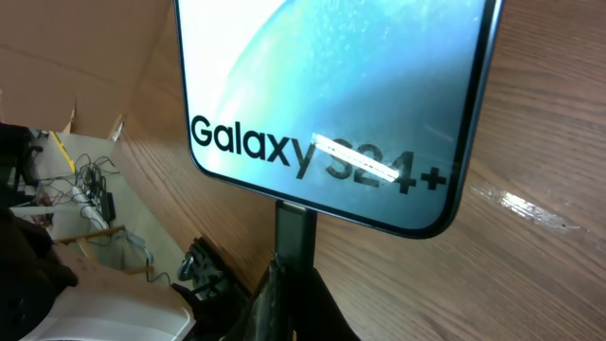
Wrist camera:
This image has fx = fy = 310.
Which is nearer in depth, the phone at (330,85) or the spot at pixel (35,280)? Tell me briefly.
Should be the phone at (330,85).
Which is nearer in depth, the spot at pixel (149,228) or the spot at pixel (60,144)? Tell me briefly.
Should be the spot at pixel (149,228).
Which is nearer in depth, the spot at pixel (74,204) or the spot at pixel (572,280)? Tell me briefly.
Should be the spot at pixel (572,280).
Which is nearer in depth, the spot at pixel (559,104) or the spot at pixel (335,290)? Tell me briefly.
Should be the spot at pixel (559,104).
distance the spot at pixel (74,204) and the phone at (330,85)
No need to be exact. Tell me briefly.
Somewhere around 149 in.
